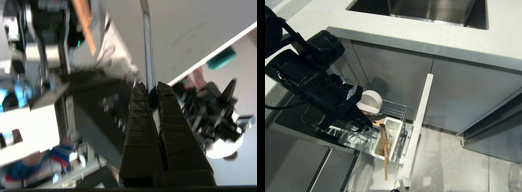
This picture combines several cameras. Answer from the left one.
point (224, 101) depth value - 52 centimeters
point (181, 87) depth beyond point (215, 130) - 8 centimeters
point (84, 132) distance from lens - 45 centimeters
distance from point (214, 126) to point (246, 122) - 9 centimeters
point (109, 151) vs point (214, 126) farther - point (214, 126)
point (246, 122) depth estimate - 49 centimeters
